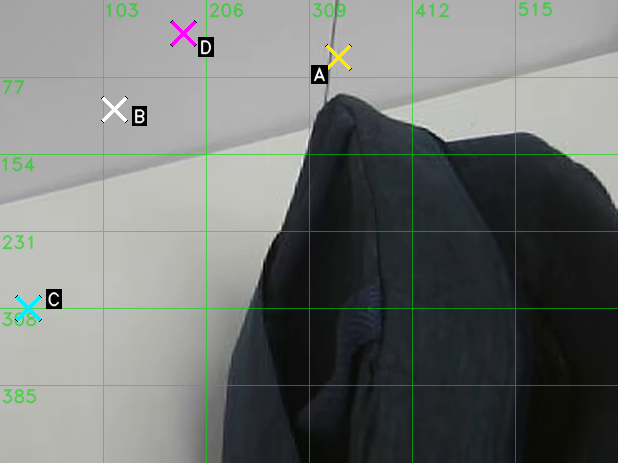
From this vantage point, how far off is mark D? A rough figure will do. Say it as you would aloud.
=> fifty-seven centimetres
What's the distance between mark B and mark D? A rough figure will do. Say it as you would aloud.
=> seven centimetres
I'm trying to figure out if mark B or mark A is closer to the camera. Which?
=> mark B
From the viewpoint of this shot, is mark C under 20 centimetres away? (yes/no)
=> no
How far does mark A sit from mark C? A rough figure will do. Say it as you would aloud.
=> thirty-three centimetres
